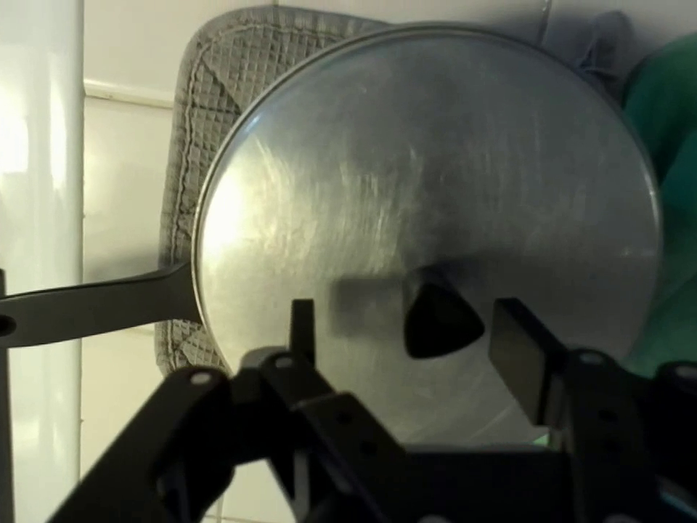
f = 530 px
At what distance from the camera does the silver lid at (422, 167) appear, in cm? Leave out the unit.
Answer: 16.9
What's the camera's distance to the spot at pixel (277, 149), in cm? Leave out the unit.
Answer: 16.8
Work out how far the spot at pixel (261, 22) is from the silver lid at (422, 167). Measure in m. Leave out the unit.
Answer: 0.108
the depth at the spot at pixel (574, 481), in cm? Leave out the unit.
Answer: 8.5
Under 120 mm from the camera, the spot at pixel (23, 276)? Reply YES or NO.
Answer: NO.
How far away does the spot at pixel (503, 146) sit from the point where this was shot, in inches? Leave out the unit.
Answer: 6.6
